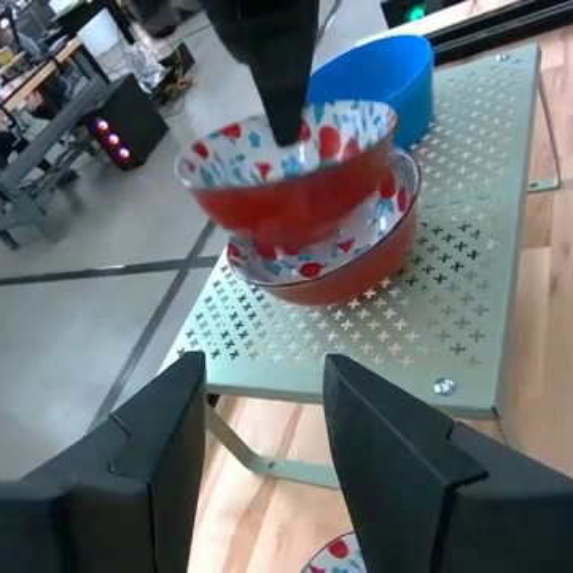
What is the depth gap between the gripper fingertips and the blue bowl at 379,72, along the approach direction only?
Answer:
35.9 cm
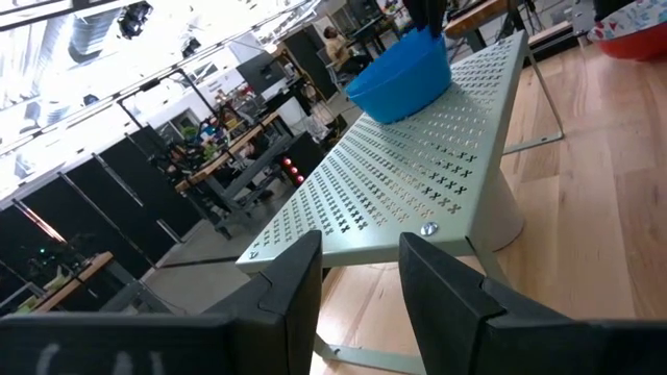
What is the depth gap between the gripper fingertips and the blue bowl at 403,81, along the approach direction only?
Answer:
25.0 cm
